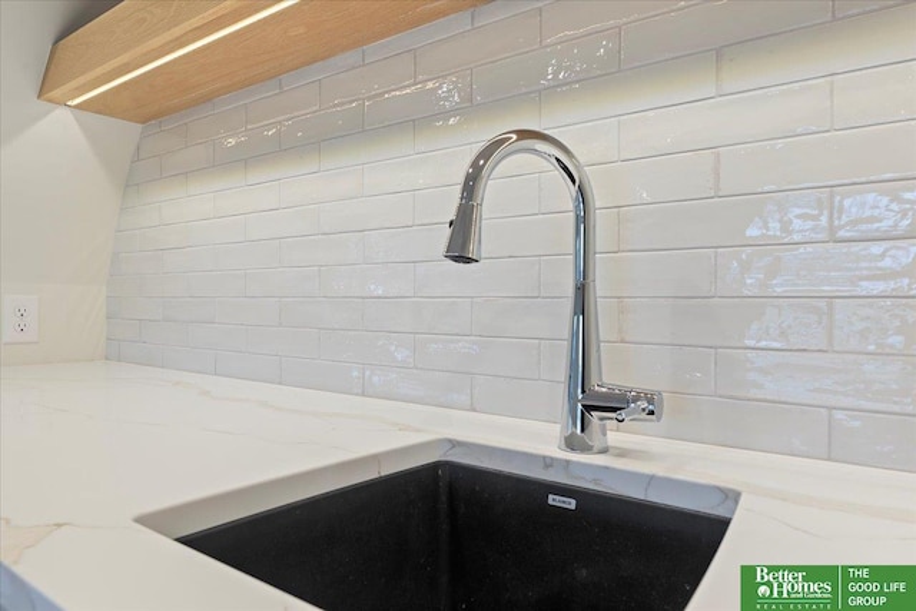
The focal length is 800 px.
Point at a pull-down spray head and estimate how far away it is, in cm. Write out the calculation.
Location: (465, 233)
Edge pixels: (461, 262), (470, 202)
Apparent size = sqrt((470 - 461)**2 + (262 - 202)**2) = 61 px
Physical size ~ 6.8 cm
Distance = focal length * physical size / apparent size = 800 * 6.8 / 61 = 89.2 cm
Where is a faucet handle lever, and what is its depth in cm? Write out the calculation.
Location: (623, 402)
Edge pixels: (583, 398), (663, 407)
Apparent size = sqrt((663 - 583)**2 + (407 - 398)**2) = 81 px
Physical size ~ 9.5 cm
Distance = focal length * physical size / apparent size = 800 * 9.5 / 81 = 93.8 cm
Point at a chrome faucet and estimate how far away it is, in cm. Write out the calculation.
Location: (584, 295)
Edge pixels: (501, 135), (604, 450)
Apparent size = sqrt((604 - 501)**2 + (450 - 135)**2) = 331 px
Physical size ~ 40.3 cm
Distance = focal length * physical size / apparent size = 800 * 40.3 / 331 = 97.4 cm
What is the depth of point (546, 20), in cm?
117.6
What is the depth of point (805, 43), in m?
0.970
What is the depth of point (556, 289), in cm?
116.3
